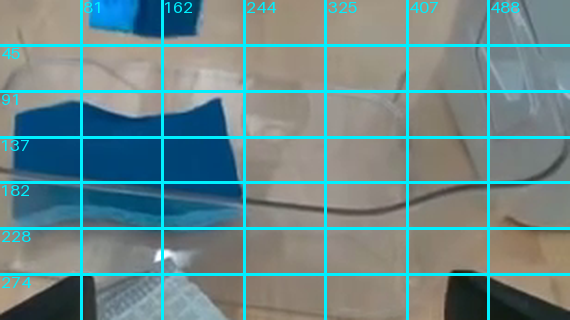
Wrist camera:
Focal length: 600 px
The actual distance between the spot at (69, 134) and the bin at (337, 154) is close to 13.9 centimeters.
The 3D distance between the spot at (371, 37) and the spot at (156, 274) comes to 22.5 centimeters.
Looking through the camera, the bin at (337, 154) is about 32.5 centimeters away.
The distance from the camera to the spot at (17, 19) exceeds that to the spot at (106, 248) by 12.7 centimeters.
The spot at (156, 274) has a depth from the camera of 21.2 centimeters.
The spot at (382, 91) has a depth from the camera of 36.1 centimeters.
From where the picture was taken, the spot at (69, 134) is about 27.8 centimeters away.
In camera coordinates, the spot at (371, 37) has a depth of 37.9 centimeters.
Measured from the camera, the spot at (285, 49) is 37.5 centimeters away.
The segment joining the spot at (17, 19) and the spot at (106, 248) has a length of 20.3 centimeters.
